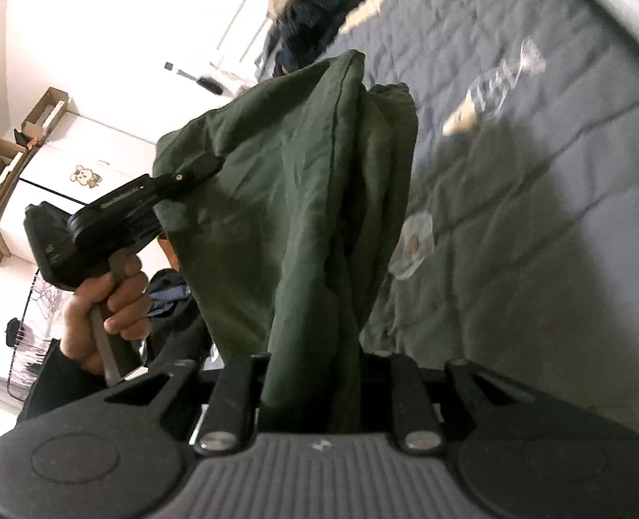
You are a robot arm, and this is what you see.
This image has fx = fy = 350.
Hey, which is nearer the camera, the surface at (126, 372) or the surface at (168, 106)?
the surface at (126, 372)
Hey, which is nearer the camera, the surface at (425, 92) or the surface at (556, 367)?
the surface at (556, 367)
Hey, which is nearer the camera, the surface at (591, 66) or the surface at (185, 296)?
the surface at (591, 66)
